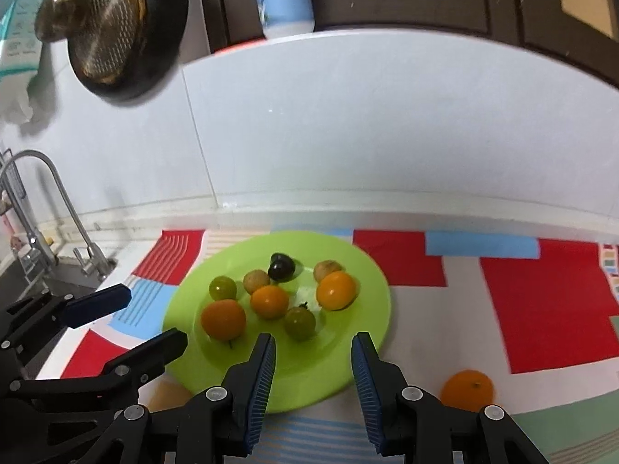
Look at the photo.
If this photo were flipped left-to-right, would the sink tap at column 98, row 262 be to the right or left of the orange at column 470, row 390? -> right
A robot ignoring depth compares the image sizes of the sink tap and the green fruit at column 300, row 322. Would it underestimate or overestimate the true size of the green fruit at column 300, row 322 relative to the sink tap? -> overestimate
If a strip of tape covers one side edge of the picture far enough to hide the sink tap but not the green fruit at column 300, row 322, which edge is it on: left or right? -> left
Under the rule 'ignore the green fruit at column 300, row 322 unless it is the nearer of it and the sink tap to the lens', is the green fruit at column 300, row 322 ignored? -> no
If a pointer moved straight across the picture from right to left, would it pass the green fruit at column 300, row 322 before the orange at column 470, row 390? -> no
